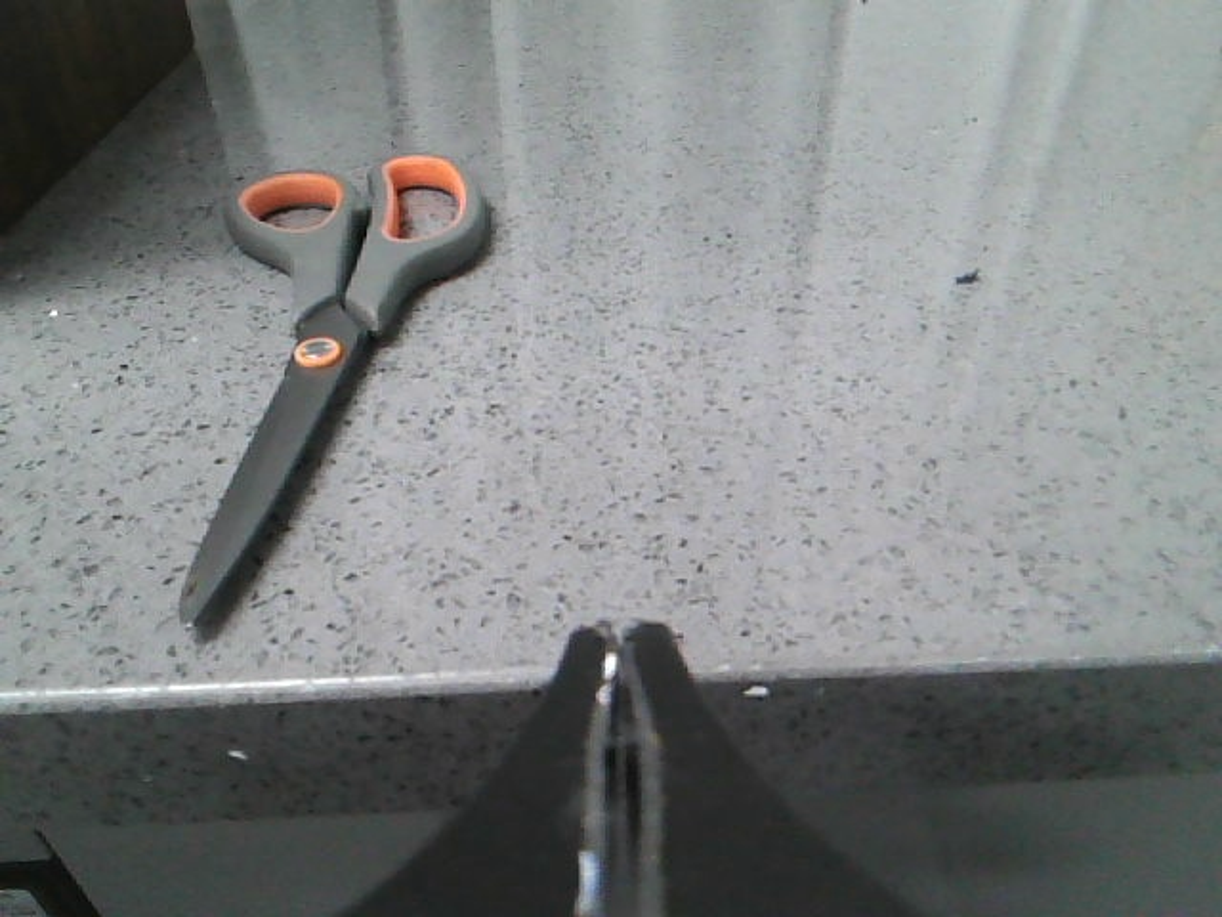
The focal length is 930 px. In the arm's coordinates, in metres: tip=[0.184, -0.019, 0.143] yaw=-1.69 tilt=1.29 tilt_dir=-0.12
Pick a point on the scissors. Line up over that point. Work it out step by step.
Scissors: at (325, 335)
Spot straight below the gripper: (628, 851)
Error right in the picture ≈ -0.072 m
Error up in the picture ≈ 0.131 m
Picture right, in the arm's axes = (cos(yaw), sin(yaw)) = (cos(-1.69), sin(-1.69)) = (-0.119, -0.993)
Picture up, in the arm's axes = (-sin(yaw), cos(yaw)) = (0.993, -0.119)
Move = error right × picture right + error up × picture up = -0.072 × (-0.119, -0.993) + 0.131 × (0.993, -0.119) = (0.139, 0.056) m
Target = tip + move = (0.184, -0.019) + (0.139, 0.056) = (0.323, 0.037) m
Length of the move = √(0.139² + 0.056²) = 0.150 m
Lined up already (within 0.02 m)? 0.150 ≥ 0.02, so no
